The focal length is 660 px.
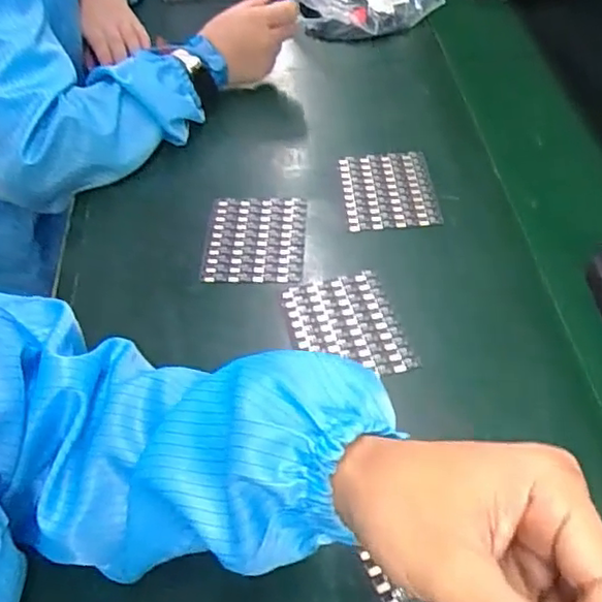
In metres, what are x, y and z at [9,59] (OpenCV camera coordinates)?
(-0.251, -0.208, 0.573)

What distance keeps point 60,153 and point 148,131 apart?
87 mm

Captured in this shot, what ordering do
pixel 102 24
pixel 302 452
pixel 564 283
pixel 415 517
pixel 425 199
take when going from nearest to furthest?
pixel 415 517
pixel 302 452
pixel 564 283
pixel 425 199
pixel 102 24

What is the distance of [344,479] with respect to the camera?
25.3 centimetres

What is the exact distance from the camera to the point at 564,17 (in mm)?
825

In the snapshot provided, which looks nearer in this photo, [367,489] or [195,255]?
[367,489]

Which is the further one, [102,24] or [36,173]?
[102,24]

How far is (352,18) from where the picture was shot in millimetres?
784

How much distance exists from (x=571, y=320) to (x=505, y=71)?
0.383 meters

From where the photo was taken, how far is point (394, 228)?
573 millimetres

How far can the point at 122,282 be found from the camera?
55.2 cm

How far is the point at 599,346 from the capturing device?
49.0 centimetres

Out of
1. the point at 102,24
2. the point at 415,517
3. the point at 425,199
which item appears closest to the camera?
the point at 415,517

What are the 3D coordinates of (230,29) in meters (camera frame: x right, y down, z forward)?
(-0.072, -0.277, 0.676)

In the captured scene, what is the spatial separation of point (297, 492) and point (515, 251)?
34.9 cm

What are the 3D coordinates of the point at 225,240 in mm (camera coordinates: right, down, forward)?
(-65, -52, 572)

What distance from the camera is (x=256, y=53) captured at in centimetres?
69.7

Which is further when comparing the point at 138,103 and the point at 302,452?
the point at 138,103

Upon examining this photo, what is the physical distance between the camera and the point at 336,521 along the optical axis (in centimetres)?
26.8

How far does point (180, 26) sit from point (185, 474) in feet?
2.462

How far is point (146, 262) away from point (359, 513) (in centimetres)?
36.7

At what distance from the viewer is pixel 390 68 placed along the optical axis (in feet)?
2.483

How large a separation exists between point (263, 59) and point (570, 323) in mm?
425
